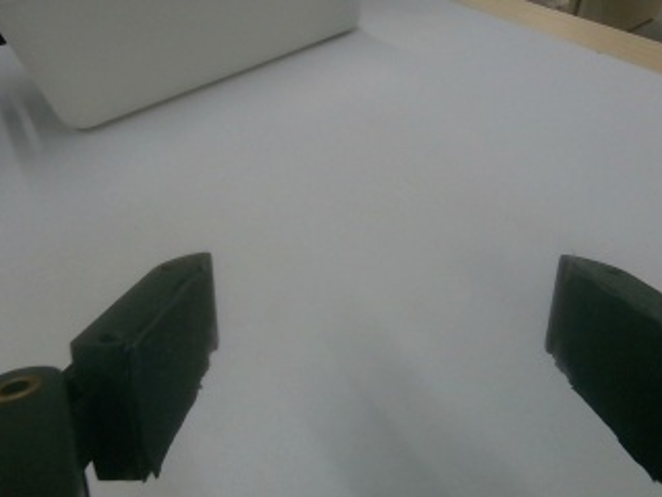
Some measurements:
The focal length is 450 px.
What's the distance between the surface at <114, 319> and the white bin at pixel <172, 50>? No need to be exact. -> 0.30 m
What's the distance between the surface at <547, 477> and the surface at <462, 90>? No need to be exact. -> 0.26 m
What's the distance between the surface at <143, 137> and the surface at <226, 348>? No need to be exact. -> 0.19 m
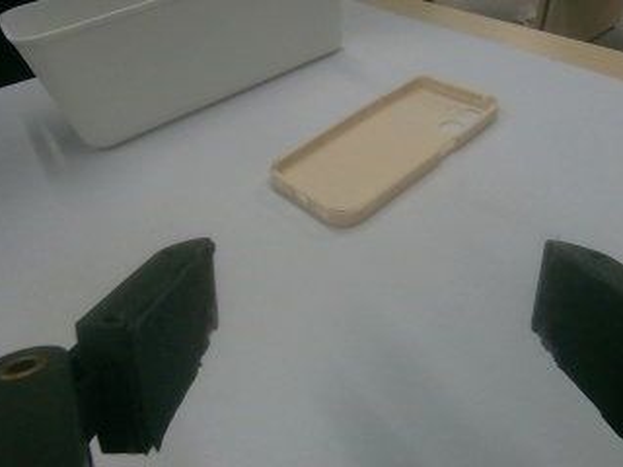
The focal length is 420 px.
What's the distance between the beige case at pixel <392, 146> and the bin at pixel <168, 59>? No need to be exact. -> 0.19 m
What's the distance between the surface at <127, 364> and the surface at <213, 448>? No need to be exact. -> 0.13 m
What's the distance between the surface at <174, 355> and the surface at <285, 444>? No need to be exact. -> 0.12 m
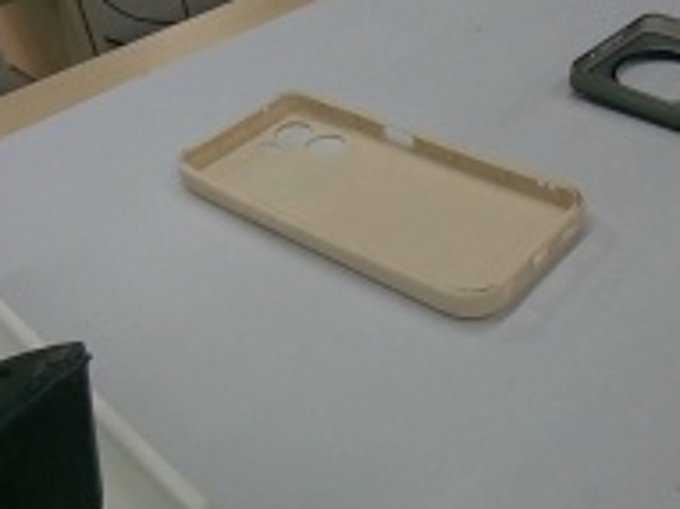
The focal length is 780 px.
What's the distance between the surface at <425, 464> and the beige case at pixel <393, 201>? No need to be exact. -> 0.13 m
What's the distance between the surface at <614, 282> and the surface at <233, 339>? No need to be exact. -> 0.14 m
What's the distance between the surface at <275, 382> and the surface at <307, 339>? No need to be exact. -> 0.02 m
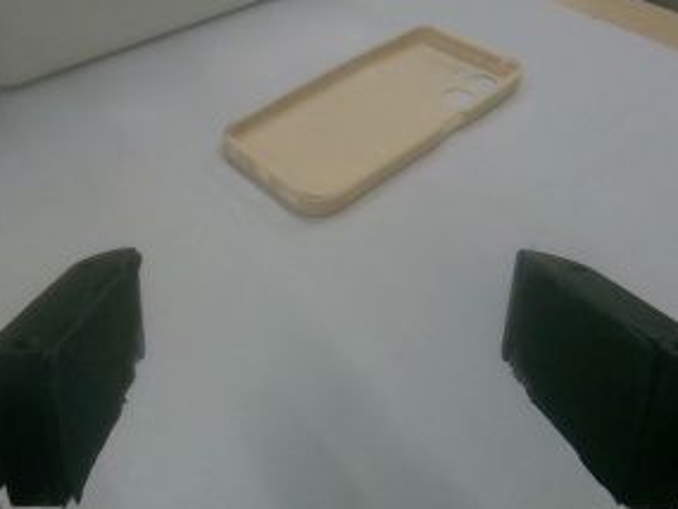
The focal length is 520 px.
What's the distance between the surface at <434, 426> and the case at pixel <374, 122>? No need to be exact. -> 0.17 m
What's the distance between the surface at <500, 29> and the surface at <491, 191>? No need to be exact. -> 0.16 m
What's the distance between the surface at <524, 315> and the surface at <474, 236>? No need to be exact. -> 0.15 m
